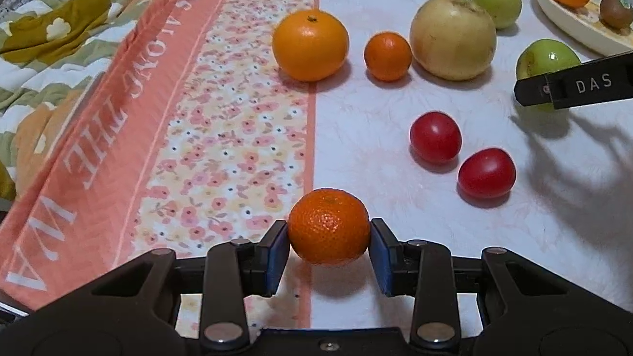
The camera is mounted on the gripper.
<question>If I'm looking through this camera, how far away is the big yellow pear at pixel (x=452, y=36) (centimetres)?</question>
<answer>Along the camera's viewing axis, the big yellow pear at pixel (x=452, y=36) is 24.3 centimetres out.</answer>
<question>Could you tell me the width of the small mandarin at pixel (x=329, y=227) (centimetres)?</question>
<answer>The small mandarin at pixel (x=329, y=227) measures 3.2 centimetres across.</answer>
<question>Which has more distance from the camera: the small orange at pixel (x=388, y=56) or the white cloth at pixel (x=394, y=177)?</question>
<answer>Comparing the small orange at pixel (x=388, y=56) and the white cloth at pixel (x=394, y=177), the more distant object is the small orange.</answer>
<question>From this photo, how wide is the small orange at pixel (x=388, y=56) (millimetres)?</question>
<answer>The true width of the small orange at pixel (x=388, y=56) is 36 millimetres.</answer>
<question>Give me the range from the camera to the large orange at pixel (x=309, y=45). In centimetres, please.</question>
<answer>The z-distance from the camera to the large orange at pixel (x=309, y=45) is 24.9 centimetres.</answer>
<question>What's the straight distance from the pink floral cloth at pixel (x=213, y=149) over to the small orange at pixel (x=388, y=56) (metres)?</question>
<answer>The 3D distance between the pink floral cloth at pixel (x=213, y=149) and the small orange at pixel (x=388, y=56) comes to 0.140 metres.</answer>
